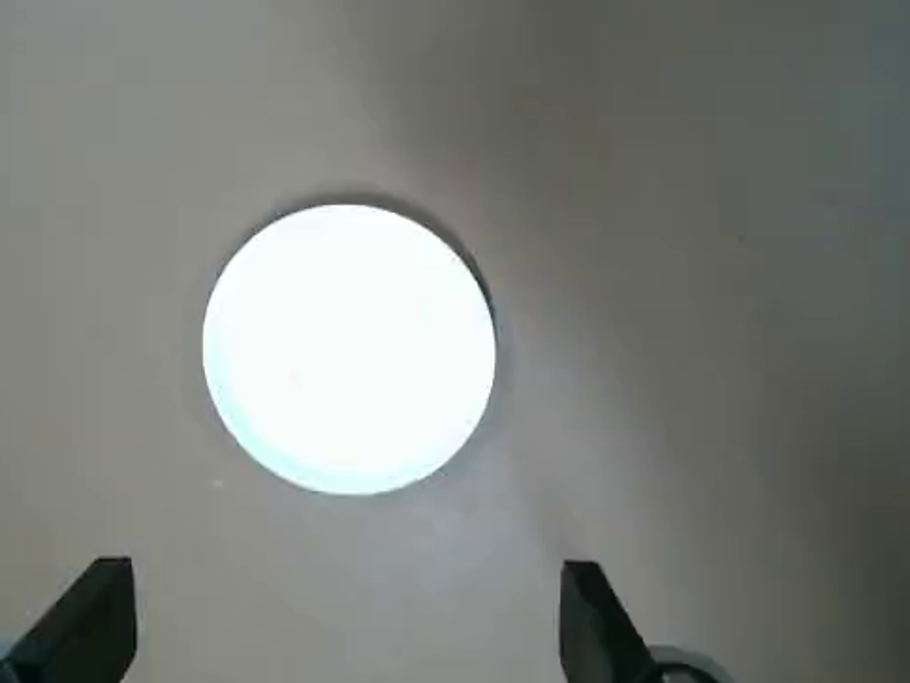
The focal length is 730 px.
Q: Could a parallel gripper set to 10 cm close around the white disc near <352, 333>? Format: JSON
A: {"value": false}
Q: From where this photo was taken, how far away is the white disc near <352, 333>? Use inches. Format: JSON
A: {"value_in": 18.5}
